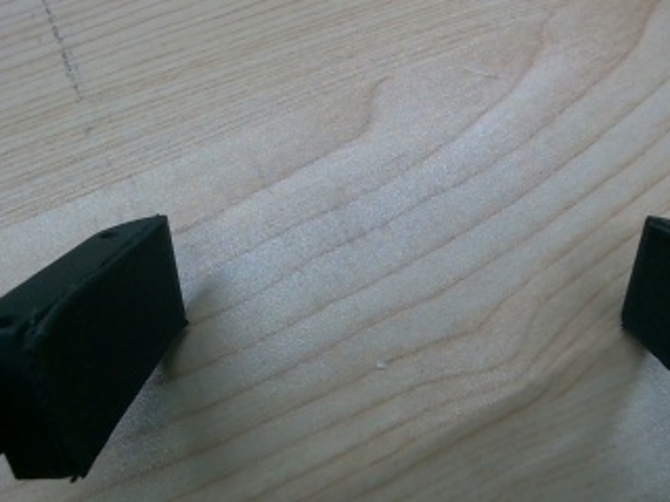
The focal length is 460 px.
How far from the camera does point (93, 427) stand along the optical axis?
6.7cm

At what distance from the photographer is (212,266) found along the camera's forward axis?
4.58 inches

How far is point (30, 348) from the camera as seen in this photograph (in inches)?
2.25

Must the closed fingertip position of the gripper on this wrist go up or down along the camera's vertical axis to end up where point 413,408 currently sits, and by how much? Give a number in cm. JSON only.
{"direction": "down", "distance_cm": 3.4}

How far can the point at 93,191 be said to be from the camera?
124 mm

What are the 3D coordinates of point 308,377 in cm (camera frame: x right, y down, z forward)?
(-0.6, 3.0, 10.7)

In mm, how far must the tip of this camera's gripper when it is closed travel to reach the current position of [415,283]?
6

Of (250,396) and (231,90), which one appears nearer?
(250,396)

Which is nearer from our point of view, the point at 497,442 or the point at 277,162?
the point at 497,442

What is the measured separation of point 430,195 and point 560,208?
3.4 cm

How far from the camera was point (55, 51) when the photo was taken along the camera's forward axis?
138 millimetres

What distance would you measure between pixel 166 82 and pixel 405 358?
10.1 centimetres

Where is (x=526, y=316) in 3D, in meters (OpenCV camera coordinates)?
(0.047, 0.016, 0.107)

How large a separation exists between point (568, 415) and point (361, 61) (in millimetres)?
108

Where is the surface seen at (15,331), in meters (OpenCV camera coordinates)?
(-0.037, 0.009, 0.056)

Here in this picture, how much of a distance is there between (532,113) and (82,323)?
0.383 ft

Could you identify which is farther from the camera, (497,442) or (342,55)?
(342,55)

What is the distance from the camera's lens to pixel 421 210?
0.117m

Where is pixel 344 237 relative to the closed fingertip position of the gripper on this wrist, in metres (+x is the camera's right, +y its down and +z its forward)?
(-0.017, -0.005, 0.006)

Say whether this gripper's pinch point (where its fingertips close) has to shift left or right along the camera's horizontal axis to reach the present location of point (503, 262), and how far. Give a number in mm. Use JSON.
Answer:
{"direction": "right", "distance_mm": 23}

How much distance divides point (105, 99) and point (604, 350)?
0.483ft

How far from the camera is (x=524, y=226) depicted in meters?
0.113

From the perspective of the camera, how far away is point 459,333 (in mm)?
108

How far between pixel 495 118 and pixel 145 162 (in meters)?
0.095

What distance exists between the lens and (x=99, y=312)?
68 millimetres
